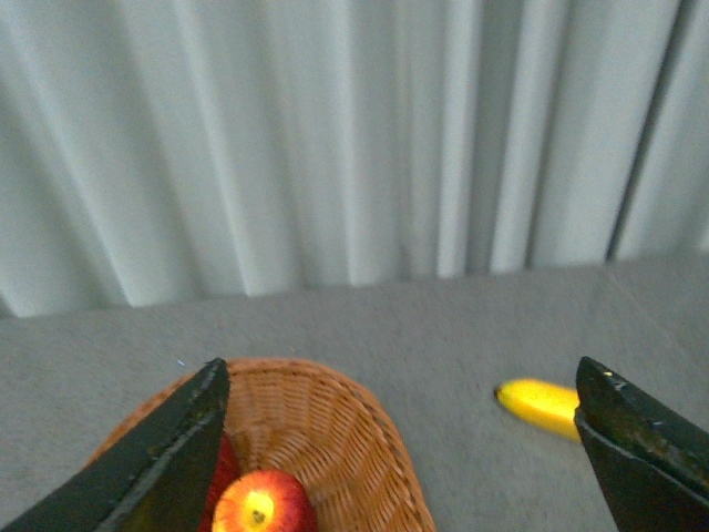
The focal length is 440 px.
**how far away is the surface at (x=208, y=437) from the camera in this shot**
87 mm

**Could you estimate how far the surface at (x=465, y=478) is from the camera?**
363 mm

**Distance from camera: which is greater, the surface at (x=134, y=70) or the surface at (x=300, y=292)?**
the surface at (x=300, y=292)

